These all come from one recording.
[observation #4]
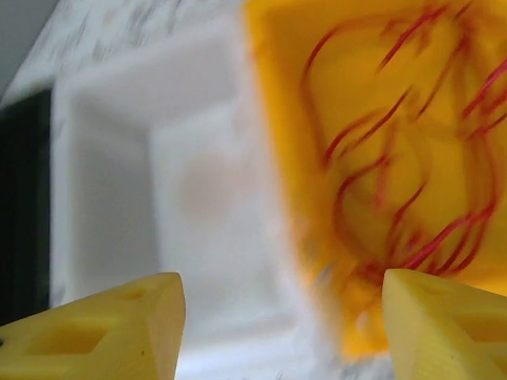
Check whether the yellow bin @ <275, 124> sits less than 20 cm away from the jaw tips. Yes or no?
yes
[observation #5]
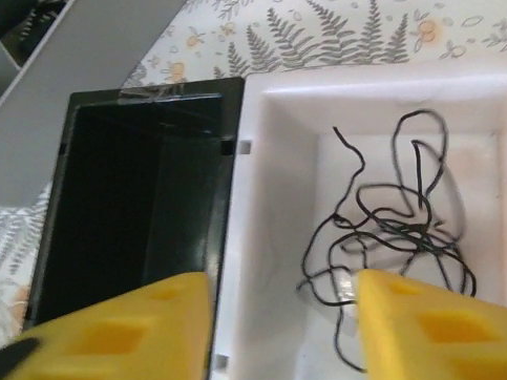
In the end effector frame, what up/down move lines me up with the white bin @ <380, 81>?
Jog 2.1 cm up.
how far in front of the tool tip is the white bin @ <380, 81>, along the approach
Approx. 8.9 cm.
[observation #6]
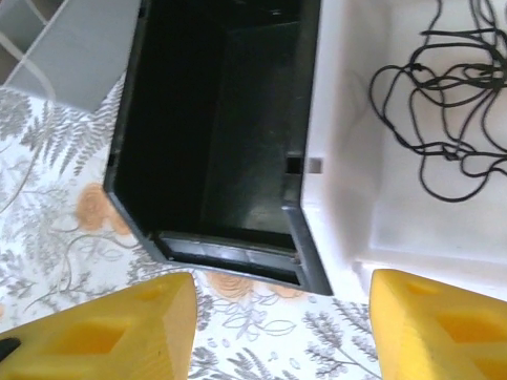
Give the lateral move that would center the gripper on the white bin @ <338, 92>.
2.5 cm right, more or less.
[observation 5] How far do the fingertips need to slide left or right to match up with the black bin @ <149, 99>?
About 6.8 cm left.
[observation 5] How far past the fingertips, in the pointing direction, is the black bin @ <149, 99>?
Roughly 13.4 cm.
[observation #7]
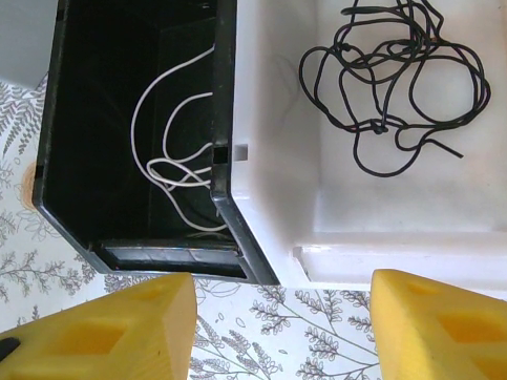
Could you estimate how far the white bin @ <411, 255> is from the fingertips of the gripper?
I'd put it at 8.5 cm.
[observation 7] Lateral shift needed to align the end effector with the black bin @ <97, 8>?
Approximately 10.7 cm left.
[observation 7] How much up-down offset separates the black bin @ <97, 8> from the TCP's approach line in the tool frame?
You need 3.7 cm up.
